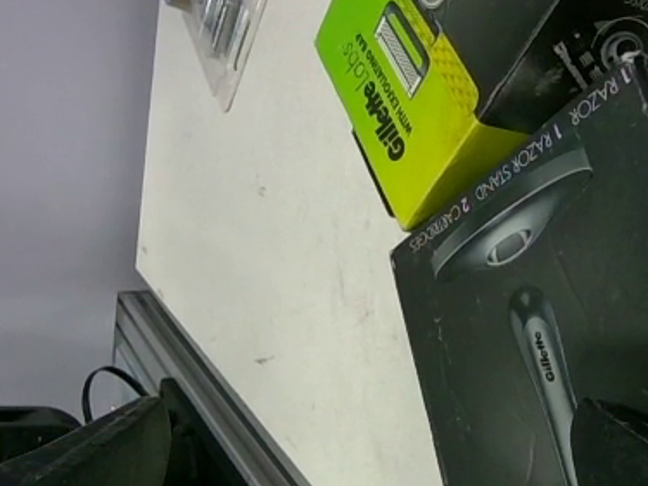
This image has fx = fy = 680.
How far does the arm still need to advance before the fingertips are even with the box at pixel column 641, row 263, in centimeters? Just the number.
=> 1.5
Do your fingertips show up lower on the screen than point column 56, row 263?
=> yes
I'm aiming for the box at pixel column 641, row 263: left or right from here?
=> right
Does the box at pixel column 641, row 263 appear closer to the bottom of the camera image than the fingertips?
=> no
